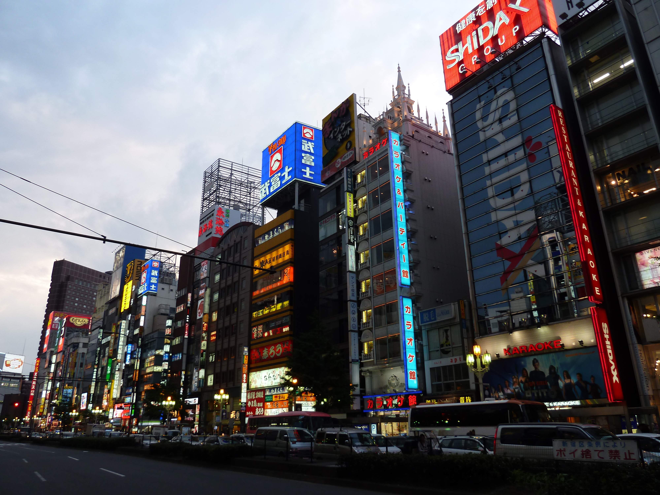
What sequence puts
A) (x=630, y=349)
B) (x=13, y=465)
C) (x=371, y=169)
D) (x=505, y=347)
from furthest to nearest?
(x=371, y=169) → (x=505, y=347) → (x=630, y=349) → (x=13, y=465)

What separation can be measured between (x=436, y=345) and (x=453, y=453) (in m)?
30.3

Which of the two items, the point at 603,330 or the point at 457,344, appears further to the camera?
the point at 457,344

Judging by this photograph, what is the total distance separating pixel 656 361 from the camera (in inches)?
1312

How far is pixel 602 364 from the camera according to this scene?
32406 millimetres

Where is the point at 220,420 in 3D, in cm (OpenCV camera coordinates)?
(-1555, 2464, 6906)

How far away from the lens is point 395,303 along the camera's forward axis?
5119 cm

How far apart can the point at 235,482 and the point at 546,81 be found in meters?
40.9

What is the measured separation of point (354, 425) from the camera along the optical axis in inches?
1923

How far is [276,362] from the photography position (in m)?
67.1

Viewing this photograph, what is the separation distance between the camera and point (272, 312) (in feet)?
232

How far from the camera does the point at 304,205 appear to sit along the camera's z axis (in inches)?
3078

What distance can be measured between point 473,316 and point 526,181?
12697 mm

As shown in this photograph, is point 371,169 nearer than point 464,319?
No

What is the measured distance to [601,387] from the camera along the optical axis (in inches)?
1337

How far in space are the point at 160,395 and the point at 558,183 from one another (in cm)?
6646

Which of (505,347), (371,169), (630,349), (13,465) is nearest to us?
(13,465)

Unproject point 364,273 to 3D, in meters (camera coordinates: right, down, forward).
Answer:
(3.92, 3.01, 55.81)

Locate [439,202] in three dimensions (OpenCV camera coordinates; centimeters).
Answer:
(1323, -549, 5859)

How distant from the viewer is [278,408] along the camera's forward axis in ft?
210

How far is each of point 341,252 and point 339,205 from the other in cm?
639

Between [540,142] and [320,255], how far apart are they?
102 ft
